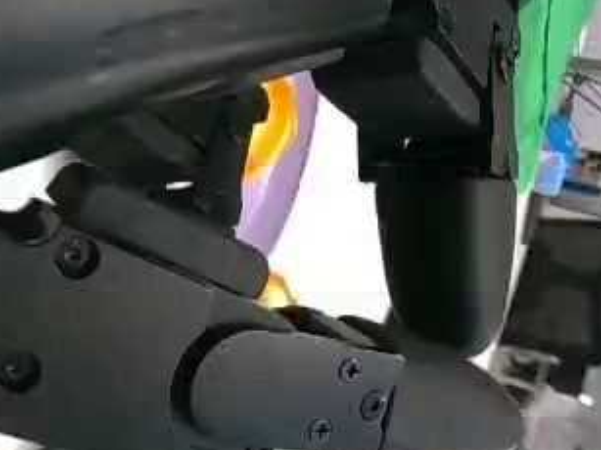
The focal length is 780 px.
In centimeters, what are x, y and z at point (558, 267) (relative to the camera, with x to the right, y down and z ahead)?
(82.1, 13.4, 237.4)

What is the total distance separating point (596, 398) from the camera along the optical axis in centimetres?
583.3

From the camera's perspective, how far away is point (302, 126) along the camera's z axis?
46.6 cm

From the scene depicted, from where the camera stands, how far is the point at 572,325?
242.8 centimetres

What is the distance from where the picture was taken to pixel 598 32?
7.542ft

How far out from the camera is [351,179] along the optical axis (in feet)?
2.15

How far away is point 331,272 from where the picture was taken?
0.66 m

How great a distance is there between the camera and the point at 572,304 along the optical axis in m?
2.40

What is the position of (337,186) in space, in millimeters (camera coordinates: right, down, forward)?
(31, -31, 624)

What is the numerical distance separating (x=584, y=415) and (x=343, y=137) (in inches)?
231.41

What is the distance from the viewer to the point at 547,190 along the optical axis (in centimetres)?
148.8

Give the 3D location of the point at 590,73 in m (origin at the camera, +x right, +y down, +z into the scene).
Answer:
(0.618, -0.327, 1.587)

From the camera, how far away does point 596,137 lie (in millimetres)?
2544
